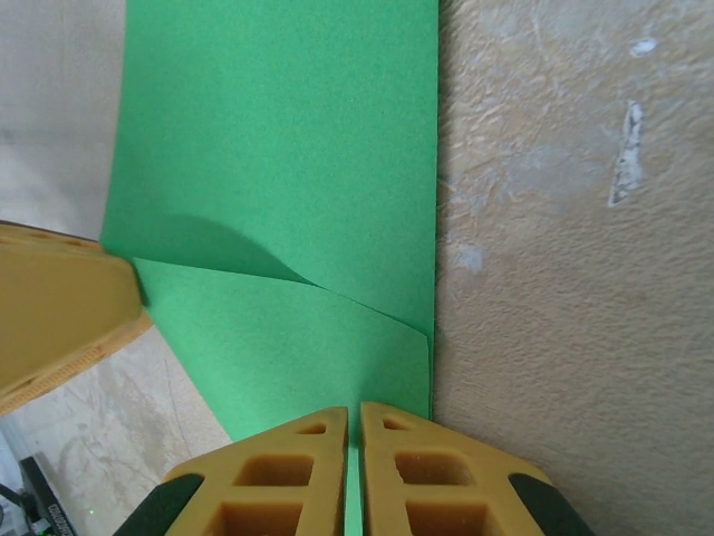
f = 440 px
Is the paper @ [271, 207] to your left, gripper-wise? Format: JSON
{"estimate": true}

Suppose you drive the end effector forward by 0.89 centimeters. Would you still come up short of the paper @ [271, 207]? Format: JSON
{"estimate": true}

